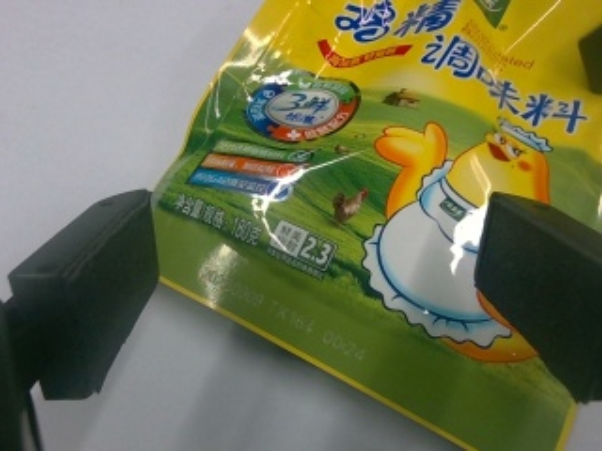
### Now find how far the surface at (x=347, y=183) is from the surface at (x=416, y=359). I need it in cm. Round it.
6cm

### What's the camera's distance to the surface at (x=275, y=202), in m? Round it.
0.12m

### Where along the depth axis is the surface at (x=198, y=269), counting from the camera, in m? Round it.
0.12m

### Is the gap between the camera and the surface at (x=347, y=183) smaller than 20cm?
Yes

